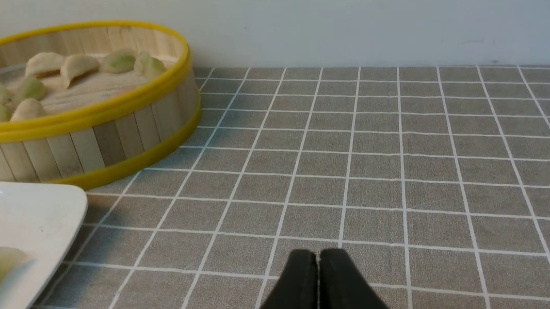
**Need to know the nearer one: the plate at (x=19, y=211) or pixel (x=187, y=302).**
pixel (x=187, y=302)

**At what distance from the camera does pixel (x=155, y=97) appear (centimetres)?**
40.3 cm

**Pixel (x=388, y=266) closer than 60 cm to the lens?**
yes

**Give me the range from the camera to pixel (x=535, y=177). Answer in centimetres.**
36.6 cm

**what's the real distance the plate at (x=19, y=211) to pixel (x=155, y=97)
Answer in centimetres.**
13.6 cm

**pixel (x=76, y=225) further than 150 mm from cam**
yes

